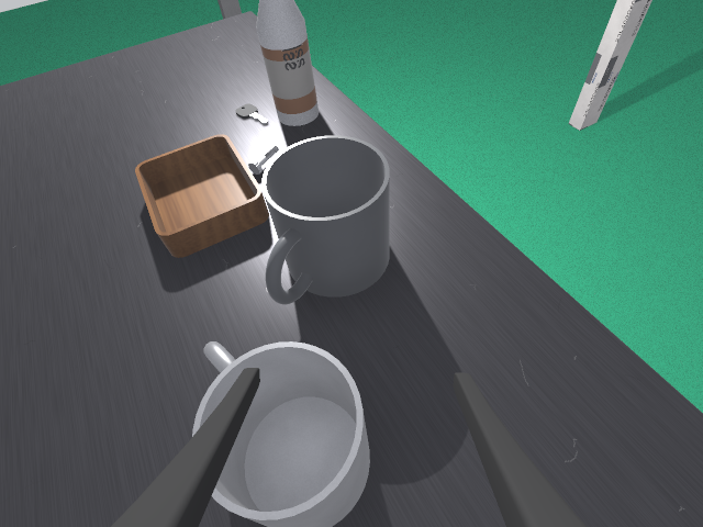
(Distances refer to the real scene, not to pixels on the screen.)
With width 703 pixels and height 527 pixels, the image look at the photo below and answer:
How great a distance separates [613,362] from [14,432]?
15.86 inches

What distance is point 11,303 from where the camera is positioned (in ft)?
1.113

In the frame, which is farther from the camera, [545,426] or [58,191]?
[58,191]

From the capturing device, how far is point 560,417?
25.2 centimetres

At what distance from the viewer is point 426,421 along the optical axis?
0.843ft

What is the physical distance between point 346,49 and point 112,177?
2.495m

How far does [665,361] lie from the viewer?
1.215 metres

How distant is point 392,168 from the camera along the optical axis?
0.407m

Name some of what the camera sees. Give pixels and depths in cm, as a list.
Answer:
- mug (328,242): 26.6 cm
- tray (200,194): 40.0 cm
- bolt (257,166): 40.7 cm
- key (250,112): 48.3 cm
- bottle (287,60): 40.6 cm

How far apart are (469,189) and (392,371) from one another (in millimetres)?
1571

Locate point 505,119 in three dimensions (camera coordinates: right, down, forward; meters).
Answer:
(0.762, -0.713, 2.006)

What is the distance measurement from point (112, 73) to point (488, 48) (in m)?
2.425

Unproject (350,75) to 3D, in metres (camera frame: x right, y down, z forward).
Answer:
(-0.003, -1.103, 2.378)

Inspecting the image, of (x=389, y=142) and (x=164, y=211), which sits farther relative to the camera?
(x=389, y=142)

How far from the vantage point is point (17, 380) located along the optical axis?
296 millimetres

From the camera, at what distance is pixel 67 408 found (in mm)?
280

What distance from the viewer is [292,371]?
23.4cm
